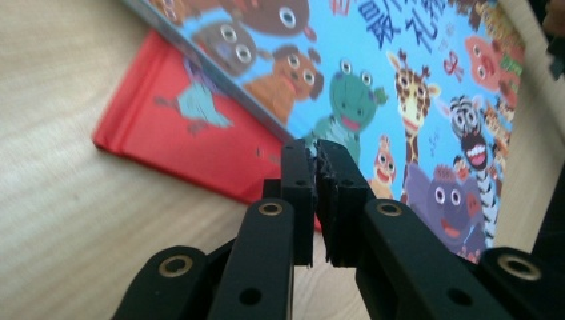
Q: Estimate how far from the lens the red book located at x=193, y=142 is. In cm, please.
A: About 11.2 cm.
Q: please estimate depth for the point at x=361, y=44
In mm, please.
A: Depth: 159 mm.
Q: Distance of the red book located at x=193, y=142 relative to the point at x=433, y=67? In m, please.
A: Roughly 0.165 m in a straight line.
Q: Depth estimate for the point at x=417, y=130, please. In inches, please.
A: It's roughly 6.6 in from the lens.
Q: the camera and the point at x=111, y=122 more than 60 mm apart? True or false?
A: True
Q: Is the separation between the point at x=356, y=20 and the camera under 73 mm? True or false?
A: False
